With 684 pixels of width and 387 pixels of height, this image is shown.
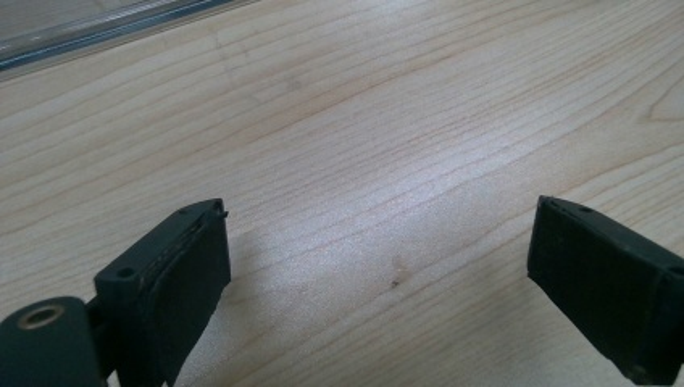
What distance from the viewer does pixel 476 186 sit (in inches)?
4.74

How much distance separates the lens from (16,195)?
11.6cm

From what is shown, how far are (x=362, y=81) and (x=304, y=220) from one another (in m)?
0.06

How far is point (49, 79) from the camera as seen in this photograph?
0.433 feet

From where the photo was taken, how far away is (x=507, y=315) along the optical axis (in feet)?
0.34

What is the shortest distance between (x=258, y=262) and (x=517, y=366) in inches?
3.22

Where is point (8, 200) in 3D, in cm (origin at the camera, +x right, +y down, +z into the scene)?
(-11.0, 0.2, 11.5)

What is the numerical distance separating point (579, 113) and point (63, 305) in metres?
0.16

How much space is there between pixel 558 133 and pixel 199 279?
130 mm

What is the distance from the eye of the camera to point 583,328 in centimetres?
7.6

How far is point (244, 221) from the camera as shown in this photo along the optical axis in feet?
0.38

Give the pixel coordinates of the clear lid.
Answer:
(97, 28)

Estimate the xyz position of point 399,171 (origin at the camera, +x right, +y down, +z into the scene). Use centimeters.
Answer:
(2.0, -0.8, 12.2)

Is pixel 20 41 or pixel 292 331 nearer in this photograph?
pixel 292 331

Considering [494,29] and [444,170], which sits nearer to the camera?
[444,170]

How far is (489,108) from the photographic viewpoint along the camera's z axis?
132 millimetres

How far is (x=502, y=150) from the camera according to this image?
4.94 inches

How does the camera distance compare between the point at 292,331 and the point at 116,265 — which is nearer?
the point at 116,265
